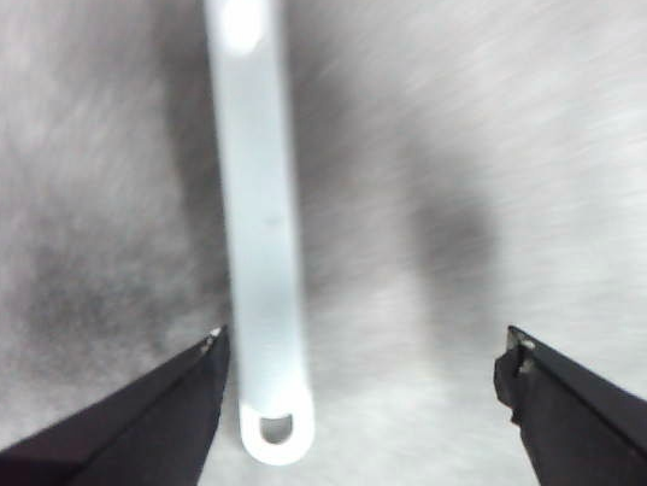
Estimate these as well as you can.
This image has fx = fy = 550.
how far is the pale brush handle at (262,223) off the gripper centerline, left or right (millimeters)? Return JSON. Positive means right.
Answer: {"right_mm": -31}
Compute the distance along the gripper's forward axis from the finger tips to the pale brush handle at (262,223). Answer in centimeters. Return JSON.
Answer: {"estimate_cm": 4.2}
